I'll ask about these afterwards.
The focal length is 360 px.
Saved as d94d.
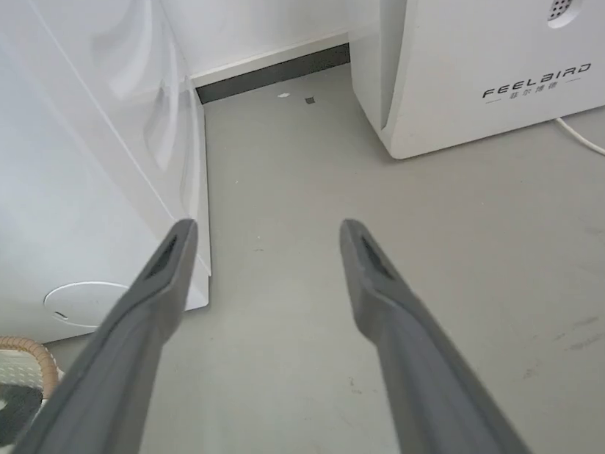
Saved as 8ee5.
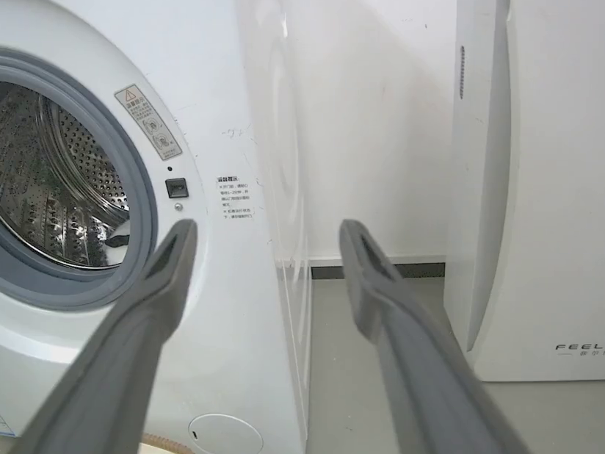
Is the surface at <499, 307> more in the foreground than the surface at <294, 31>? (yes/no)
Yes
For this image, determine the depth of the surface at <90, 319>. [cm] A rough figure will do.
48 cm
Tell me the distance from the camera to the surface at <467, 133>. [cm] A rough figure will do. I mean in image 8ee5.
58 cm
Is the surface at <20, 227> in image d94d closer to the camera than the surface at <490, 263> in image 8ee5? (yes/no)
Yes
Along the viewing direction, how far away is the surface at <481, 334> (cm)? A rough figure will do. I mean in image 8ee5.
65 cm
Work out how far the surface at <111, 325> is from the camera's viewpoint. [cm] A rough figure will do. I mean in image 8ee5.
7 cm
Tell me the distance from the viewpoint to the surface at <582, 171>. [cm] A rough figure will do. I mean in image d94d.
52 cm
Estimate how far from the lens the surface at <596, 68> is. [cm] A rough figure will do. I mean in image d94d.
50 cm
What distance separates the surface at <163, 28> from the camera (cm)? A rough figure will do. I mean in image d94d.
59 cm
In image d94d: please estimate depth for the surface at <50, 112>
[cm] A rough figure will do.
21 cm
